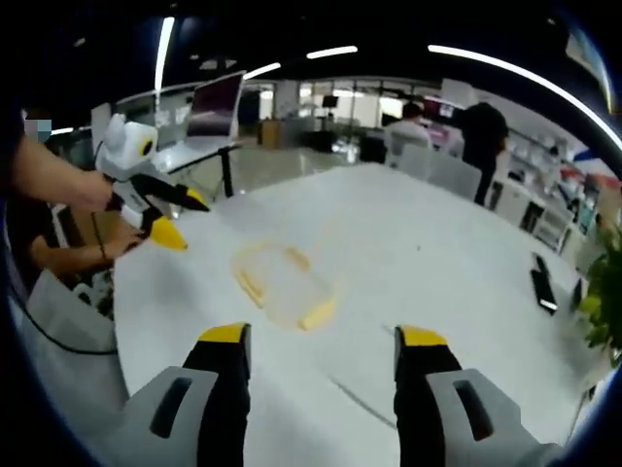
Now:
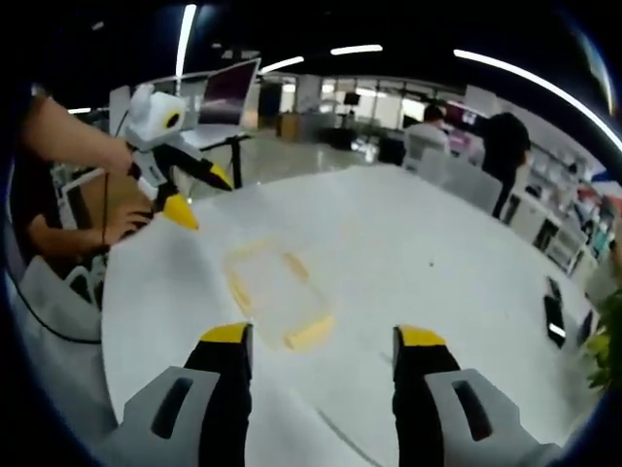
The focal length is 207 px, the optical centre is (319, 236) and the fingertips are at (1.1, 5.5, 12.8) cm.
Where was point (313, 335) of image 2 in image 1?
[321, 317]
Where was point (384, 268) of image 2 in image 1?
[377, 256]
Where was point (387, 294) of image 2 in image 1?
[382, 278]
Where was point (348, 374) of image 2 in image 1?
[356, 346]
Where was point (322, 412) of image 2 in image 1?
[337, 381]
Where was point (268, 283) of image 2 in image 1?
[275, 276]
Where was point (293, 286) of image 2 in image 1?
[297, 276]
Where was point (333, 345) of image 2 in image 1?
[340, 323]
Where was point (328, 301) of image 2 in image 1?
[330, 287]
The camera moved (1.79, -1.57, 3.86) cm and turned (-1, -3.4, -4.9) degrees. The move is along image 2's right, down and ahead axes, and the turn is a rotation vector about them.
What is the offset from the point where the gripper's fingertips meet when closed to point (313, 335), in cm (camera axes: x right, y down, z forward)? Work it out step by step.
Same point in image 1: (321, 317)
Lens distortion: too large to triangulate
Depth by eye: about 23.8 cm
Right of the camera: about -0.7 cm
Down from the camera: about 12.3 cm
Offset = (right, down, depth) - fingertips = (-0.7, 12.3, 23.8) - (1.1, 5.5, 12.8) = (-1.8, 6.8, 11.0) cm
Between the fingers? no
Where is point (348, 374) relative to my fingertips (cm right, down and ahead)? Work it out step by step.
Same point in image 1: (356, 346)
Lens distortion: too large to triangulate
Depth by eye: about 19.9 cm
Right of the camera: about 3.3 cm
Down from the camera: about 15.8 cm
Offset = (right, down, depth) - fingertips = (3.3, 15.8, 19.9) - (1.1, 5.5, 12.8) = (2.2, 10.3, 7.1) cm
Between the fingers? no
